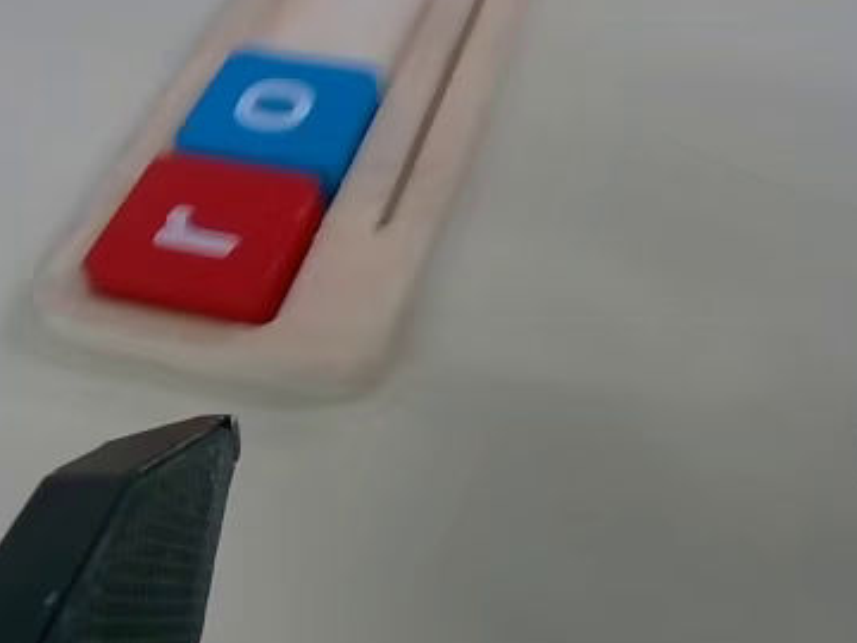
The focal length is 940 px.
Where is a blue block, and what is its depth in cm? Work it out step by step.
Pixel: (291, 113)
Opposite edges: (207, 86), (363, 136)
Size in pixels = √((363 - 207)² + (136 - 86)²) = 164 px
Physical size ≈ 3.4 cm
Depth = focal length · physical size / size in pixels = 940 · 3.4 / 164 = 19.5 cm
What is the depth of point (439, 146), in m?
0.187
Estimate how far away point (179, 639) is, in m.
0.084
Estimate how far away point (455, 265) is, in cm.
17.5
